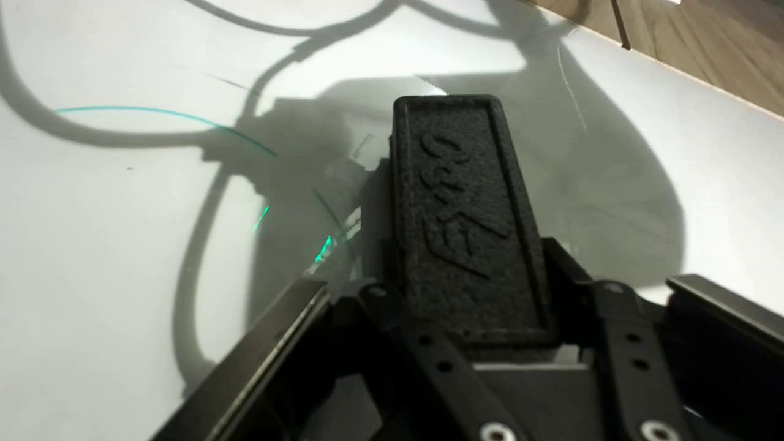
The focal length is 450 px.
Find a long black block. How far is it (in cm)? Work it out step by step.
Location: (462, 184)
Edge pixels: (395, 236), (532, 210)
Apparent size = sqrt((532 - 395)**2 + (236 - 210)**2) = 139 px
Physical size ~ 5.1 cm
Distance = focal length * physical size / apparent size = 450 * 5.1 / 139 = 16.5 cm
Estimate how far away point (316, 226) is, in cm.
18.7
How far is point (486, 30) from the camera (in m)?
0.393
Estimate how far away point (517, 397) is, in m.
0.087
